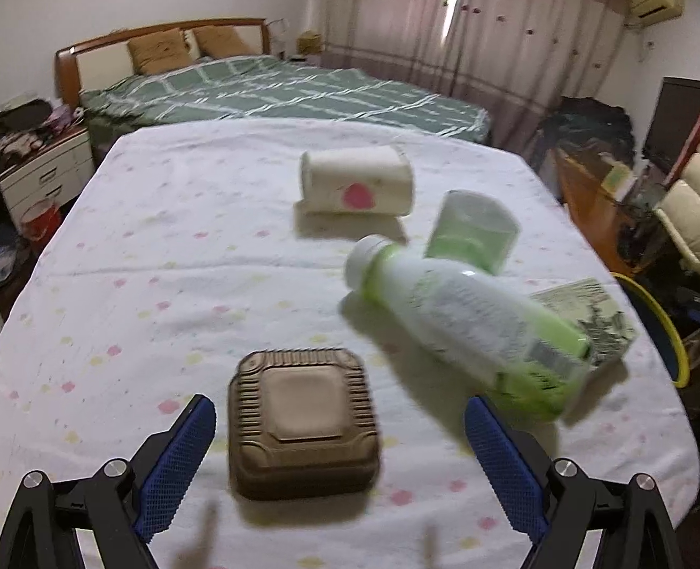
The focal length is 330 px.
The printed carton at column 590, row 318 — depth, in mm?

198 millimeters.

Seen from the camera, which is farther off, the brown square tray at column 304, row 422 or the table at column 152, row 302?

The table.

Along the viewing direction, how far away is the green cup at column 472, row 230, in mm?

182 millimeters.

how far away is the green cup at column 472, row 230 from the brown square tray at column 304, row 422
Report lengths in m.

0.140 meters.

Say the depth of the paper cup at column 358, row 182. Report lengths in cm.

25.4 centimeters.

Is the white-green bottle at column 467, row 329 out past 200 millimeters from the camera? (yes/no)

No.

